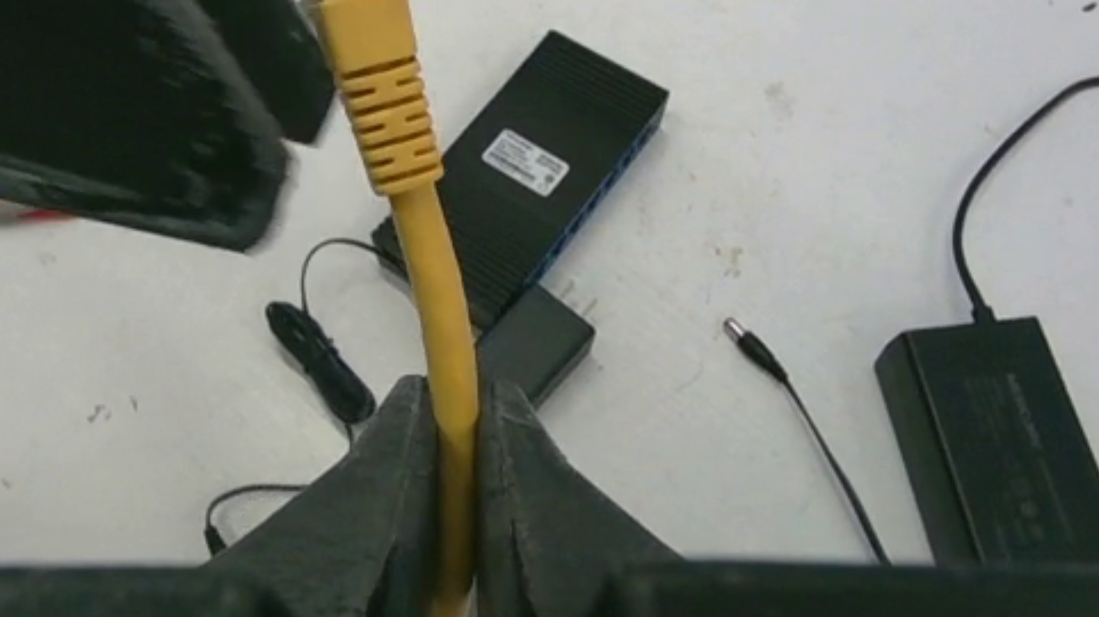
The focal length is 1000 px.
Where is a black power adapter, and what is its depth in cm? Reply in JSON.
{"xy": [1017, 508], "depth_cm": 35.9}
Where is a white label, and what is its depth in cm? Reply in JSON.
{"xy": [519, 158], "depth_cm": 44.5}
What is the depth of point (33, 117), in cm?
9.7
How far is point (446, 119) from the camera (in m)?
0.486
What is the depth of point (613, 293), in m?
0.442
